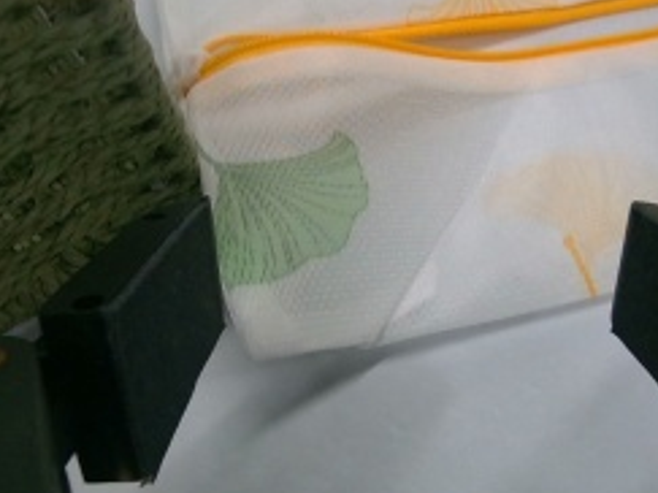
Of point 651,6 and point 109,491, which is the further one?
point 651,6

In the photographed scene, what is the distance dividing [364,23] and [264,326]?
4.11 inches

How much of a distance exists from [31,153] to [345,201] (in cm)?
6.7

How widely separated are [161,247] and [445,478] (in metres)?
0.07

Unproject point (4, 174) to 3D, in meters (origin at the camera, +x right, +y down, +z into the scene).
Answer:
(-0.060, -0.013, 0.114)

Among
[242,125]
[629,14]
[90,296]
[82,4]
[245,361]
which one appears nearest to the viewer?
[90,296]

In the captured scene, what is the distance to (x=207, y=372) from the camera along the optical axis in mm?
129

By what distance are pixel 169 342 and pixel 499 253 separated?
0.09 meters

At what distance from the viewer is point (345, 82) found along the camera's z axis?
16.3 cm

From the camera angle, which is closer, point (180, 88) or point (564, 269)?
point (564, 269)

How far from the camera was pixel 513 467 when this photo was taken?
4.71 inches

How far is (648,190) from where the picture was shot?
151 millimetres

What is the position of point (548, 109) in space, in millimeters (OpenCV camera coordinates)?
(64, -40, 166)

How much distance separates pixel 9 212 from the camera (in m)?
0.12

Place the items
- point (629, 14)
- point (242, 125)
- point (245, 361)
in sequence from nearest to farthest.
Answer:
point (245, 361) < point (242, 125) < point (629, 14)

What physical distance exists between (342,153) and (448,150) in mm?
29

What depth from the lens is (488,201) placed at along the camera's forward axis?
149 millimetres

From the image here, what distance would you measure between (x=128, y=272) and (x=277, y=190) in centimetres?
6.7

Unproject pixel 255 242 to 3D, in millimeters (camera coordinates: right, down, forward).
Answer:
(-17, -1, 138)

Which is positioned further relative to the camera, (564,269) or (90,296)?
(564,269)

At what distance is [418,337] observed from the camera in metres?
0.13

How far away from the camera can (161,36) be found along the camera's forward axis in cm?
19.1

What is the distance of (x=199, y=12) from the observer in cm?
19.5
